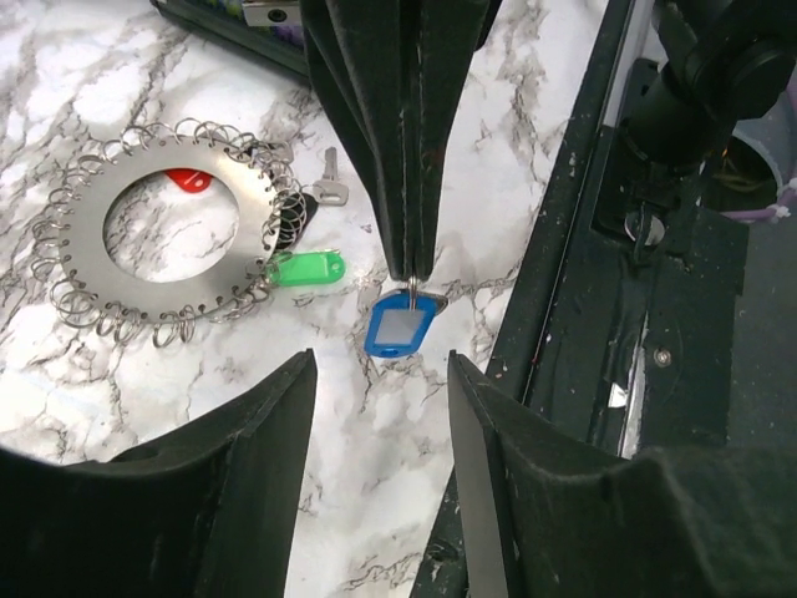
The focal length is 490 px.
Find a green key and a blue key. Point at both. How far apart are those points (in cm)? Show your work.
Green key: pixel (319, 267), depth ≈ 31.6 cm
Blue key: pixel (396, 329), depth ≈ 17.1 cm
Gap across the image ≈ 6.1 cm
Depth gap = 31.6 - 17.1 = 14.5 cm
Total distance = √(gap across the image² + depth gap²) = √(6.1² + 14.5²) = 15.7 cm
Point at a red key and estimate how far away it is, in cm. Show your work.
Location: (192, 181)
Edge pixels: (170, 177), (209, 184)
Size in the image = √((209 - 170)² + (184 - 177)²) = 40 px
Physical size ≈ 2.7 cm
Depth = focal length · physical size / size in the image = 490 · 2.7 / 40 = 33.1 cm
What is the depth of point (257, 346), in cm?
29.4
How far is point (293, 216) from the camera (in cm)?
33.1
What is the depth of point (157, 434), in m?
0.268
